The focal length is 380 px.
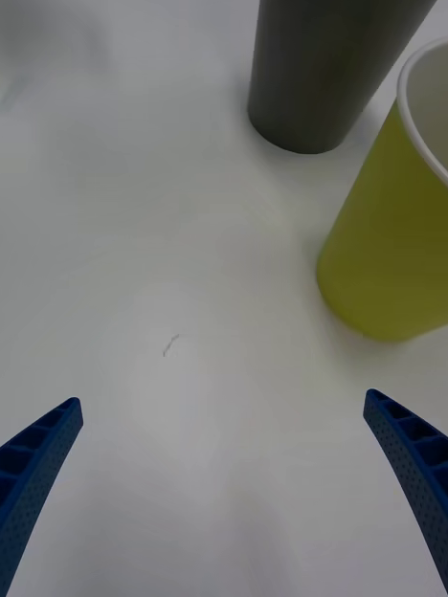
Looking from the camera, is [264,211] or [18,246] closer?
[18,246]

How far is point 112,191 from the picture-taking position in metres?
0.442

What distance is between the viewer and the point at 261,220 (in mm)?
469

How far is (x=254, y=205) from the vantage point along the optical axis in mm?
478

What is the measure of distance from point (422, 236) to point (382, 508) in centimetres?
25.1

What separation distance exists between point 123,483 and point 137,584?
0.073 metres

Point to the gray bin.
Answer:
(321, 66)

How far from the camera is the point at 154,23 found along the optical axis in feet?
1.988

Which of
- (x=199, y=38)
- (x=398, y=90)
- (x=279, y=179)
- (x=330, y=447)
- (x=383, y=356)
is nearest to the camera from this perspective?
(x=398, y=90)

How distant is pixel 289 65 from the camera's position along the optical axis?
43.0 cm

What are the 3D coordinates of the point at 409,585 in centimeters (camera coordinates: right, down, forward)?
(15.9, 24.8, 32.2)

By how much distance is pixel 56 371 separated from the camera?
0.341 metres

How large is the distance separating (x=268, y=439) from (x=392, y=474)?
0.125 meters

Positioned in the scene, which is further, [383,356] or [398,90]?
[383,356]

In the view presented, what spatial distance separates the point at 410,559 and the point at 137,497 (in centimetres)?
24.7

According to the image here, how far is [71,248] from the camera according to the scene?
15.66 inches

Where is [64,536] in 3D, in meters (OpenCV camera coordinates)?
(-0.124, 0.186, 0.289)

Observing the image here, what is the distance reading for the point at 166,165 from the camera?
47.8 cm
